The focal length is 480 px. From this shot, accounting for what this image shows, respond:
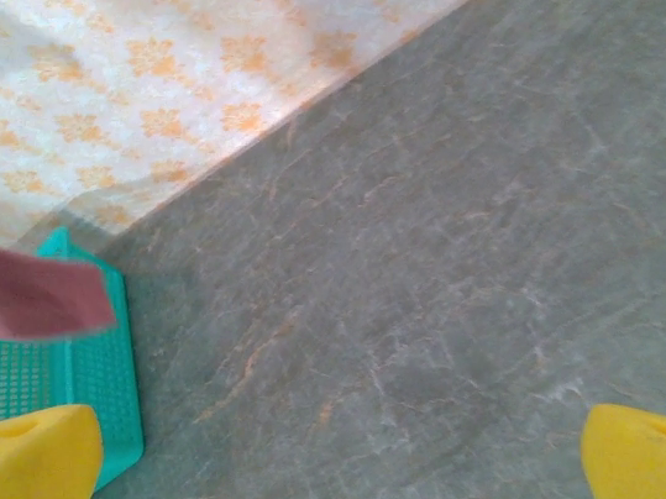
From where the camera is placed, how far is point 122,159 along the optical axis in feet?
2.043

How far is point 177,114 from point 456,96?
1.056ft

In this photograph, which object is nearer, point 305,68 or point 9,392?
point 305,68

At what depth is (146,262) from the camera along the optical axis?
69.3 centimetres

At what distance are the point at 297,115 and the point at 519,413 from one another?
1.329 ft

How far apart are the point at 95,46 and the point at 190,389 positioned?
0.378 metres

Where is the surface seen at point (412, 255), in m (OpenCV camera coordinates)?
(0.070, 0.005, 0.426)

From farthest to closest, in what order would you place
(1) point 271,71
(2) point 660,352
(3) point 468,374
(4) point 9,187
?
(4) point 9,187, (1) point 271,71, (3) point 468,374, (2) point 660,352

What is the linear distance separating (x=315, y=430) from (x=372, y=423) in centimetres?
6.1

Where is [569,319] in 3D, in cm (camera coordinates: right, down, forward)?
(16.4, 4.9, 33.3)

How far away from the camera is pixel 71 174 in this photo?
2.081 feet

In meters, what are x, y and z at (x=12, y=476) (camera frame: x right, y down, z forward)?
(-0.047, 0.033, 0.071)

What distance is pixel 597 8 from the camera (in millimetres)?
383

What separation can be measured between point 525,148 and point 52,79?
0.472m

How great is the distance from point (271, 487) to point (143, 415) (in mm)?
230

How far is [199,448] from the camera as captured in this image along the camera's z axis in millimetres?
522

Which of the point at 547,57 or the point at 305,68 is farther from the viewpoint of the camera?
the point at 305,68

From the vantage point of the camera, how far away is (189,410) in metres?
0.548

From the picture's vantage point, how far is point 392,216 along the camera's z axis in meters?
0.450

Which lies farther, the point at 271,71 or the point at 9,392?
the point at 9,392

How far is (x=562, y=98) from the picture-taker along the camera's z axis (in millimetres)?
380

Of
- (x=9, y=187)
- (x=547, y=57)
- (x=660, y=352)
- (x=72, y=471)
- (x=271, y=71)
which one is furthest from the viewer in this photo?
(x=9, y=187)

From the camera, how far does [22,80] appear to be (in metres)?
0.497
